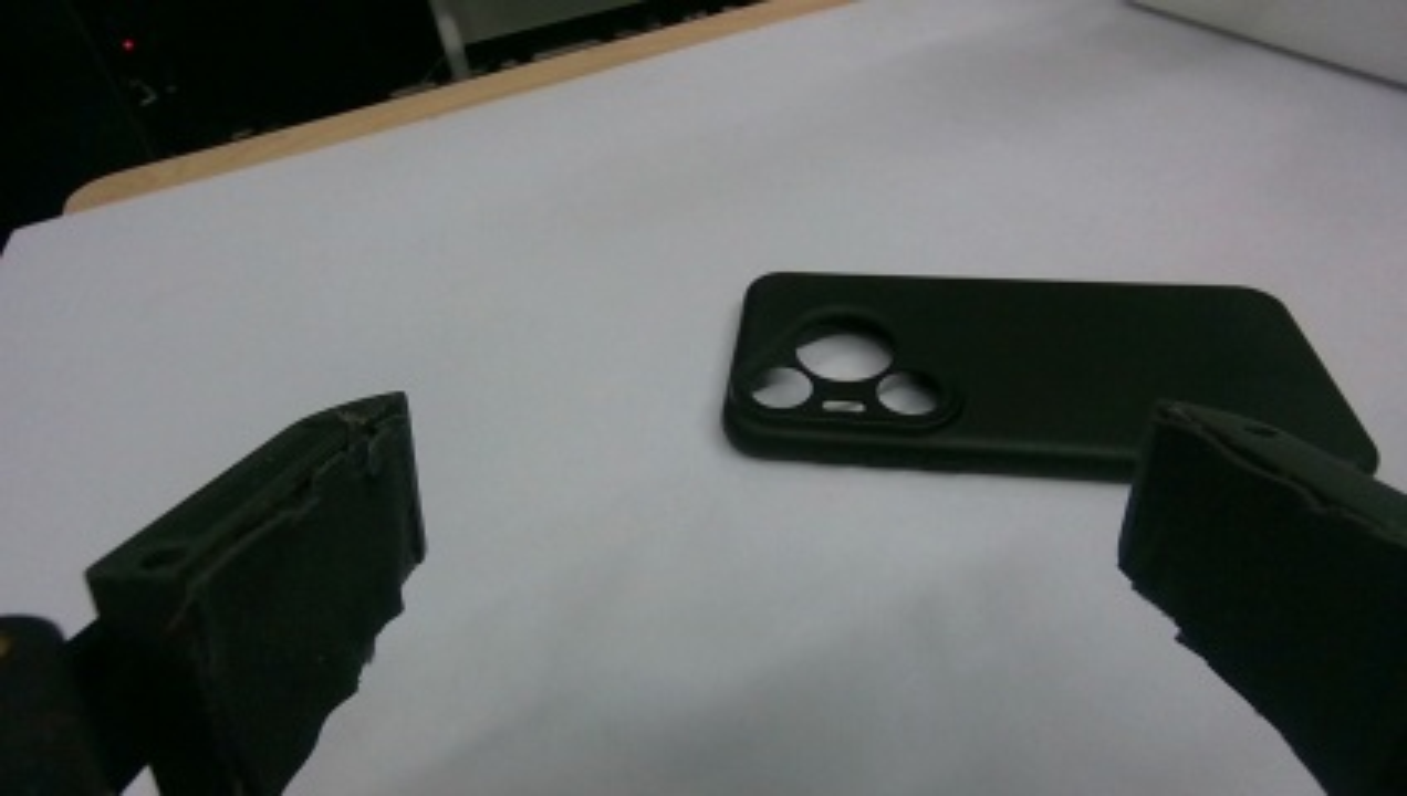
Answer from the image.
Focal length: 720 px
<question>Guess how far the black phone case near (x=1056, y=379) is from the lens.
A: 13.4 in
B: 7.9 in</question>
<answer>B</answer>
